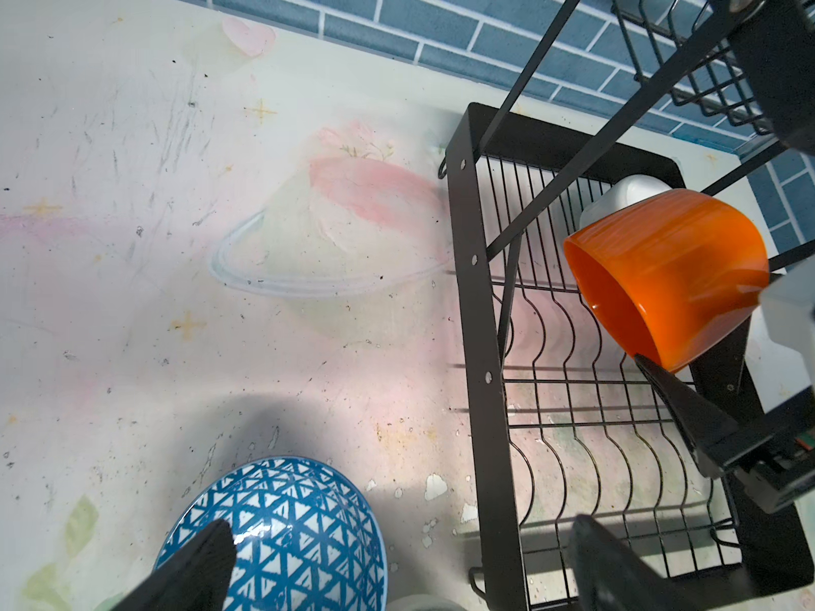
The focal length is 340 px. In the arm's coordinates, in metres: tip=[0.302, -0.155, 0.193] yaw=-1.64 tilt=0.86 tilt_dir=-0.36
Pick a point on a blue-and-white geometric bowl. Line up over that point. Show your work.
Blue-and-white geometric bowl: at (310, 561)
Where the gripper would land: (337, 490)
Gap right in the image ≈ -0.008 m
Gap up in the image ≈ -0.041 m
Image right, in the arm's axes = (cos(yaw), sin(yaw)) = (cos(-1.64), sin(-1.64)) = (-0.069, -0.998)
Image up, in the arm's axes = (-sin(yaw), cos(yaw)) = (0.998, -0.069)
Move = gap right · image right + gap up · image up = -0.008 · (-0.069, -0.998) + (-0.041) · (0.998, -0.069) = (-0.040, 0.011) m
New position = tip + move = (0.302, -0.155) + (-0.040, 0.011) = (0.262, -0.144) m
Distance to move = √((-0.040)² + 0.011²) = 0.041 m
Lined up before moving (within 0.02 m)? 0.041 ≥ 0.02, so no
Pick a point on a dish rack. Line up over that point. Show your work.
Dish rack: at (579, 446)
Where the gripper would land: (337, 490)
Gap right in the image ≈ 0.237 m
Gap up in the image ≈ 0.025 m
Image right, in the arm's axes = (cos(yaw), sin(yaw)) = (cos(-1.64), sin(-1.64)) = (-0.069, -0.998)
Image up, in the arm's axes = (-sin(yaw), cos(yaw)) = (0.998, -0.069)
Move = gap right · image right + gap up · image up = 0.237 · (-0.069, -0.998) + 0.025 · (0.998, -0.069) = (0.009, -0.238) m
New position = tip + move = (0.302, -0.155) + (0.009, -0.238) = (0.311, -0.393) m
Distance to move = √(0.009² + (-0.238)²) = 0.238 m
Lined up before moving (within 0.02 m)? 0.238 ≥ 0.02, so no
